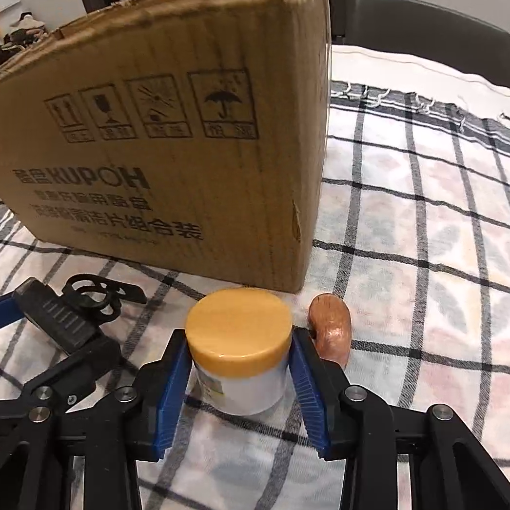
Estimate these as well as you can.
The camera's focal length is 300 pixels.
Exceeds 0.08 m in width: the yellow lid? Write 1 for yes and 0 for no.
0
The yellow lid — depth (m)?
~0.098 m
